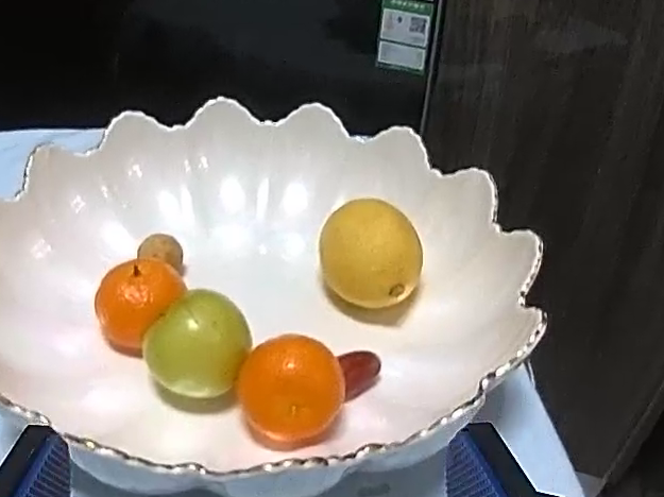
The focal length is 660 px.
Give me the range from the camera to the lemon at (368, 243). 324 mm
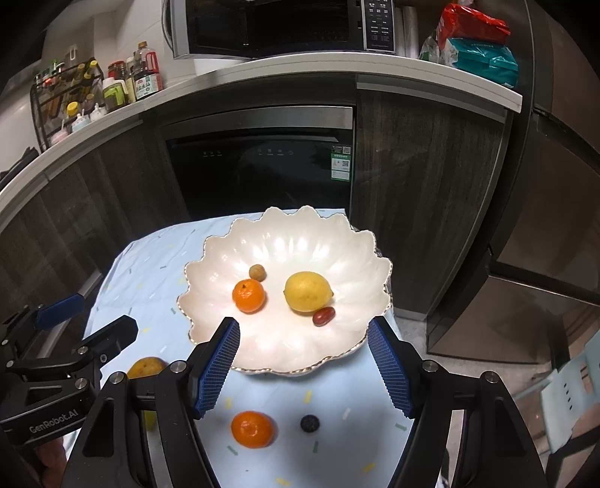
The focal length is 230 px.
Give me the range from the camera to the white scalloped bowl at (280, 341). 284 mm
